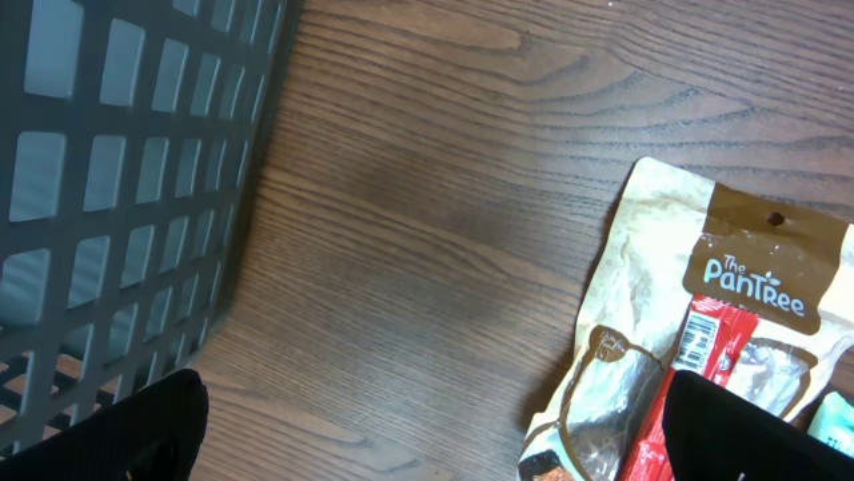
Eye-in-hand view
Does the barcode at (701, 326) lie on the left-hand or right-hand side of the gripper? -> Hmm, right.
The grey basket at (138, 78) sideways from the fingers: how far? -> Roughly 9 centimetres left.
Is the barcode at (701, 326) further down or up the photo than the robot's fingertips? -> In the photo, the barcode at (701, 326) appears further up.
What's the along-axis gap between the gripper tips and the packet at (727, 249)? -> Looks like 13 centimetres.
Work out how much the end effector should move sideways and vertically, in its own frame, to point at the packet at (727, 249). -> You'd move 16 centimetres right and 3 centimetres down.
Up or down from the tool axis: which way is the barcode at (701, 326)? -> The gripper should go down.
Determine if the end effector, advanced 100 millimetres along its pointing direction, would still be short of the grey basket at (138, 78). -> no
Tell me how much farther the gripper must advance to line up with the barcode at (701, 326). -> The barcode at (701, 326): 11 centimetres.
